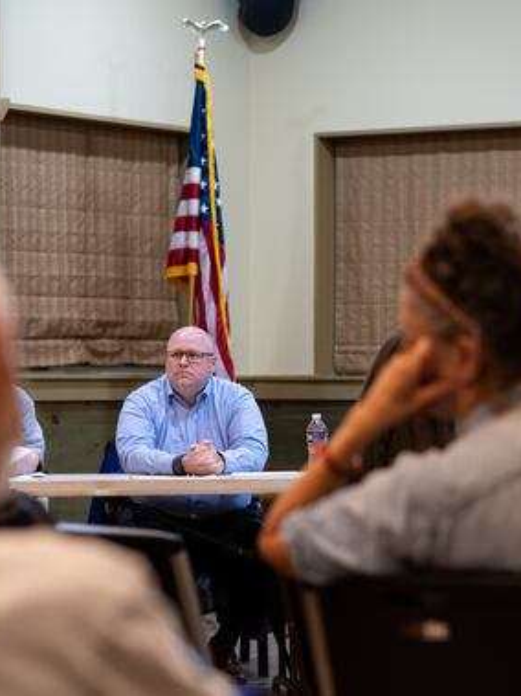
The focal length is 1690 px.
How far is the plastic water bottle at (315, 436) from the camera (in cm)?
664.1
